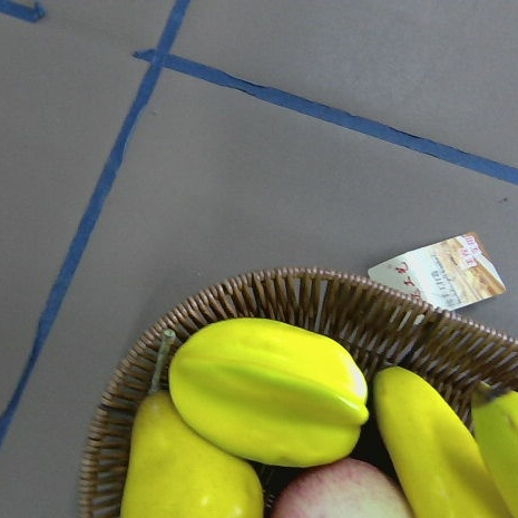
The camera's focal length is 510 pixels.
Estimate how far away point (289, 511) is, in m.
0.239
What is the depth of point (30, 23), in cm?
35.5
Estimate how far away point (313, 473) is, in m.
0.249
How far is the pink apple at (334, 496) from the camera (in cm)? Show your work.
Real span ≈ 5.8 cm
Edge pixels: (280, 496), (403, 496)
Span in the image = 403 - 280 = 123 px
Depth = focal length × real span / span in the image = 510 × 5.8 / 123 = 24.0 cm
